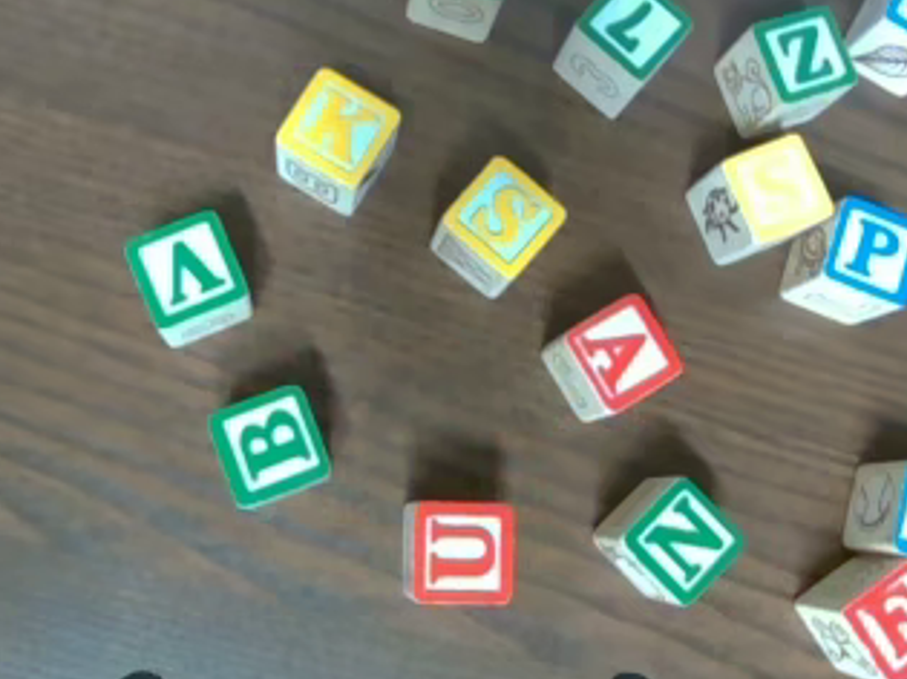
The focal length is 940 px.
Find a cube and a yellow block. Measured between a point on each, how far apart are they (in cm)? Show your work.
Cube: at (341, 128), depth ≈ 29.4 cm
Yellow block: at (505, 214), depth ≈ 29.5 cm
Offset across the image ≈ 5.8 cm
Depth offset = 29.5 − 29.4 = 0.1 cm
Distance = √(offset across the image² + depth offset²) = √(5.8² + 0.1²) = 5.8 cm
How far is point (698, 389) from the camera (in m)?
0.33
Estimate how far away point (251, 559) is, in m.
0.31
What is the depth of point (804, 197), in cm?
30.4
